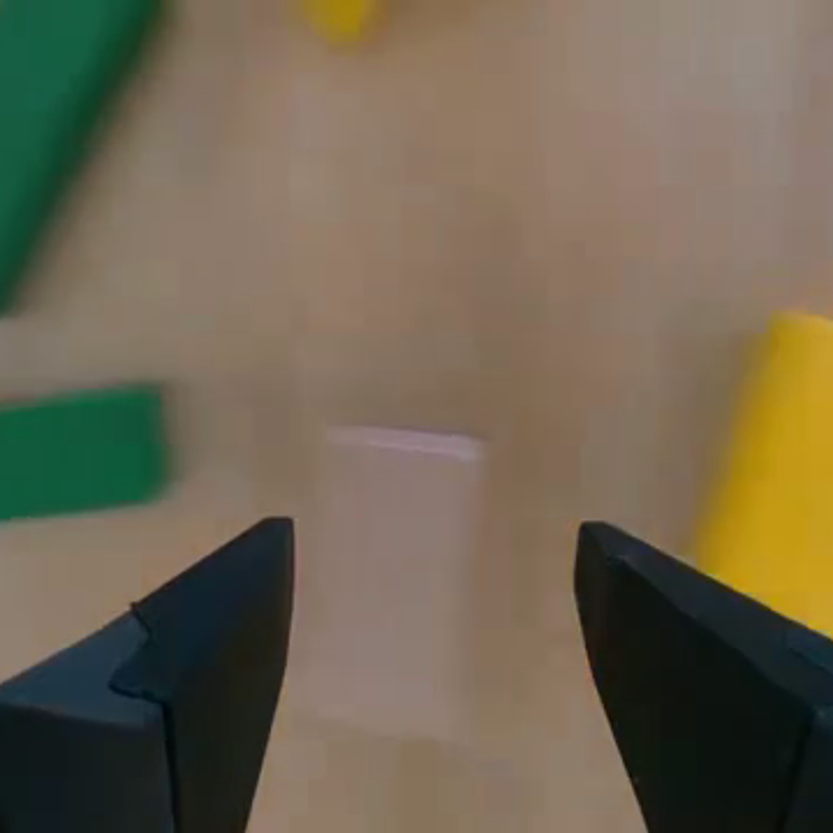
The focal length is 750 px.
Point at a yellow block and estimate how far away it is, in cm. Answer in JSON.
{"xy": [827, 473], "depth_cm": 14.8}
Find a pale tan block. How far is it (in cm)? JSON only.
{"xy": [392, 544], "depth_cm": 18.4}
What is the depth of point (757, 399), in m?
0.155
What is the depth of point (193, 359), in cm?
18.3
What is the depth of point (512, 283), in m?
0.174
